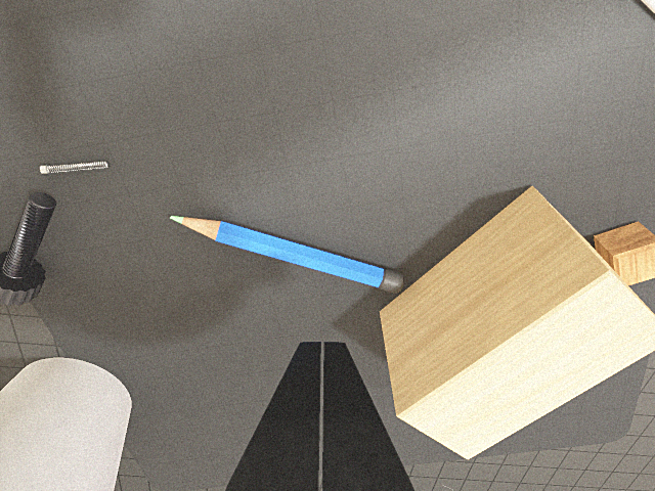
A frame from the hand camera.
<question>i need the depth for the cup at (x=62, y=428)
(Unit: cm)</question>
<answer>21.3 cm.</answer>
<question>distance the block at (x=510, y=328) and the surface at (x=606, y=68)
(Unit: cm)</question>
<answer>10.4 cm.</answer>
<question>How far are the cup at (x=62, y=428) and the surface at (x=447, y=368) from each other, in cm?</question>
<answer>17.4 cm.</answer>
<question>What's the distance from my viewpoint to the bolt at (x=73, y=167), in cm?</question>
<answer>18.8 cm.</answer>
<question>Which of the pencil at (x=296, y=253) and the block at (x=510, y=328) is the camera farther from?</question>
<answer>The pencil.</answer>
